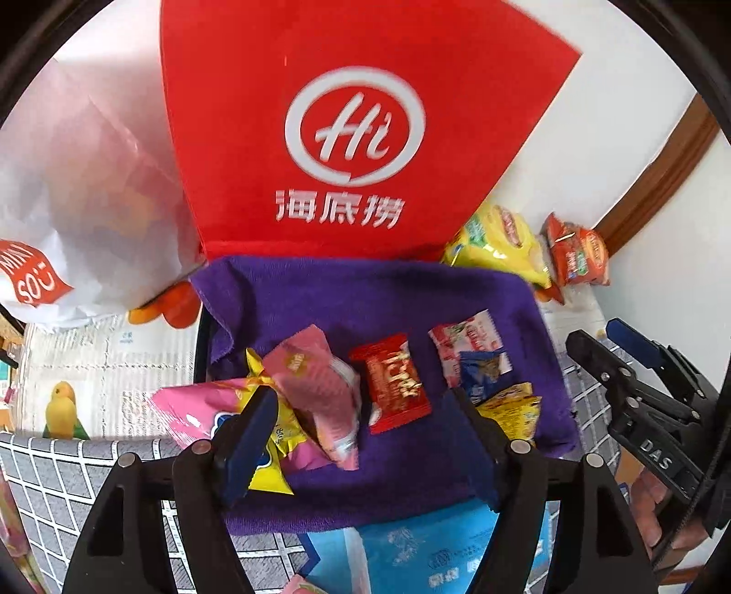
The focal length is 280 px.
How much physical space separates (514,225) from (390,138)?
256mm

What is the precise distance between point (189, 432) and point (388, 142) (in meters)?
0.21

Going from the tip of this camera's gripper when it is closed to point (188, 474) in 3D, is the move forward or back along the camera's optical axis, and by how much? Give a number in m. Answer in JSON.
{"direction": "back", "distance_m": 0.074}

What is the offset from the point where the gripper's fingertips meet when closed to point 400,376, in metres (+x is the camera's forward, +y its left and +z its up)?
(0.081, -0.031, -0.010)

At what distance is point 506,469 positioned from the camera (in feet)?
0.21

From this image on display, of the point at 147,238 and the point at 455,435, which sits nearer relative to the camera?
the point at 455,435

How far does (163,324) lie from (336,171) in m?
0.20

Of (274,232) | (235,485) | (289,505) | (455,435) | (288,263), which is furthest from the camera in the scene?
(288,263)

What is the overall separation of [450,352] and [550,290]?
0.25 m

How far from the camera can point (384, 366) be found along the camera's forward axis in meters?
0.21

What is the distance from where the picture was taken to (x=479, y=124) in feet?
0.44

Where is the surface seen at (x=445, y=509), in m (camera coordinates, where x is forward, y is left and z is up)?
(0.152, -0.058, -0.130)

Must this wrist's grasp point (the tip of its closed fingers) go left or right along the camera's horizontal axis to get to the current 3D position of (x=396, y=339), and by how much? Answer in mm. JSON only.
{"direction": "right", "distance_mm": 30}

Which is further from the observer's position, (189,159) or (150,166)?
(150,166)

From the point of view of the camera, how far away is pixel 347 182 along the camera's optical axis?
176 millimetres

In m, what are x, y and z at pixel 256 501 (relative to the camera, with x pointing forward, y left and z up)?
(0.149, 0.069, -0.122)

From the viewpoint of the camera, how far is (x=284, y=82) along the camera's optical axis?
10.4 cm

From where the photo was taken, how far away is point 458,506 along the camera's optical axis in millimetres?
152

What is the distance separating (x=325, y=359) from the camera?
163 millimetres

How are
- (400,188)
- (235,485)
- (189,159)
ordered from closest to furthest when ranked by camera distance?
(235,485), (189,159), (400,188)

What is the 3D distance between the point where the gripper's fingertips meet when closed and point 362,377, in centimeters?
8.0

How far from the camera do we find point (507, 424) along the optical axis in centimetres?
19.7

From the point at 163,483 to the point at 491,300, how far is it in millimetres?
311

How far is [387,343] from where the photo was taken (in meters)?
0.22

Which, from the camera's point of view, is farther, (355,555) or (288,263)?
(288,263)

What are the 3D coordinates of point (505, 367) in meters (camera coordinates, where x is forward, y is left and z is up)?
(0.250, -0.143, -0.049)

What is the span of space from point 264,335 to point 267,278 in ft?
0.16
